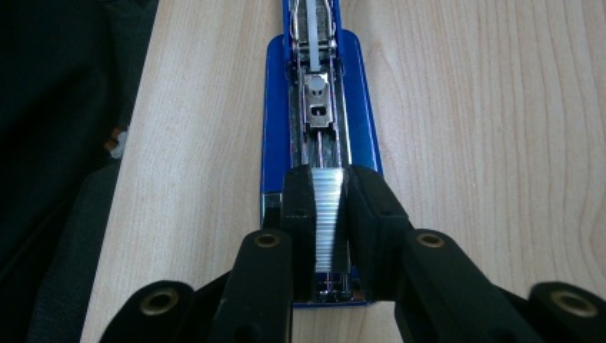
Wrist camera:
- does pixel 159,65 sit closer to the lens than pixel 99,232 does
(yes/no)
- yes
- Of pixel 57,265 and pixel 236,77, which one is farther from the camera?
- Pixel 57,265 is the farther one.
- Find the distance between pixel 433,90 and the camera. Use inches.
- Looks like 6.3 in.
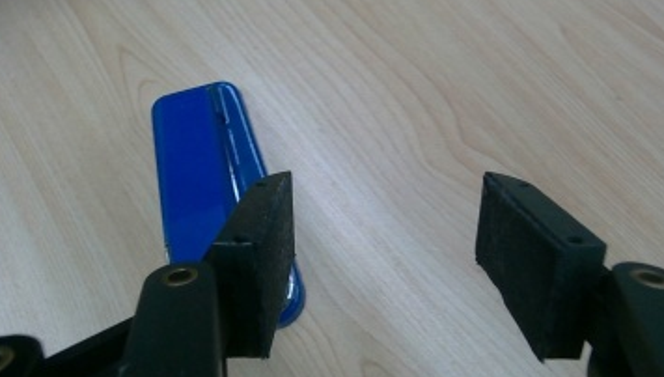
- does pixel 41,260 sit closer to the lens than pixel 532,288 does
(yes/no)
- no
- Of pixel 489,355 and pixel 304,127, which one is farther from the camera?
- Pixel 304,127 is the farther one.
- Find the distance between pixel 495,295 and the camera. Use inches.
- Looks like 7.7 in.
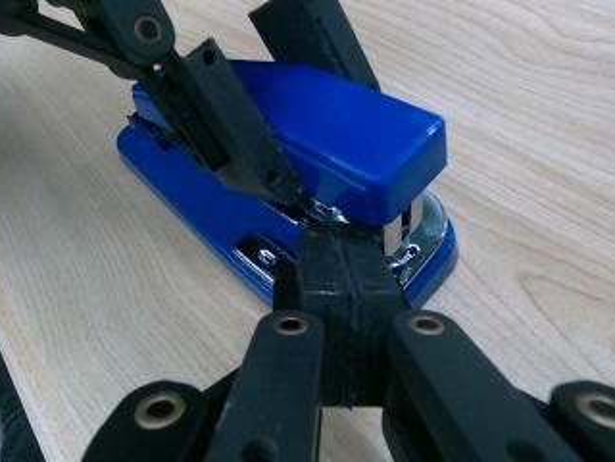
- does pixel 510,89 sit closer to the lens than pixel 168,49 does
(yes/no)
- no
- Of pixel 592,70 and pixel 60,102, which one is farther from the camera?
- Pixel 60,102 is the farther one.
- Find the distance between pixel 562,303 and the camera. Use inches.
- Looks like 4.7 in.
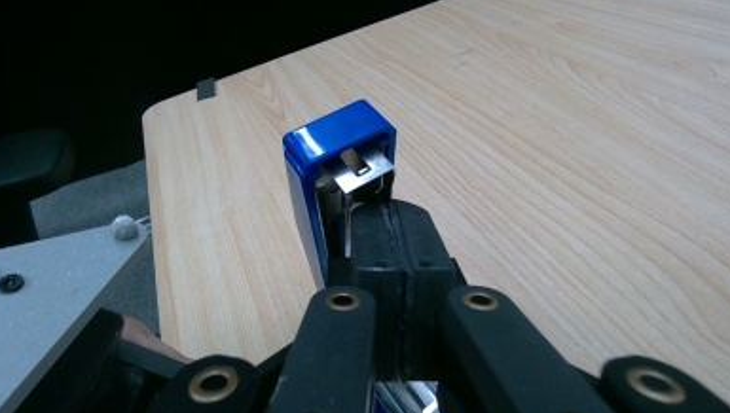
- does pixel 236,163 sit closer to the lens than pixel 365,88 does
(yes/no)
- yes
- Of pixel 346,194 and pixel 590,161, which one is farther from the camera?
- Pixel 590,161 is the farther one.
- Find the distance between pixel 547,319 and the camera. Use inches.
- Looks like 7.5 in.
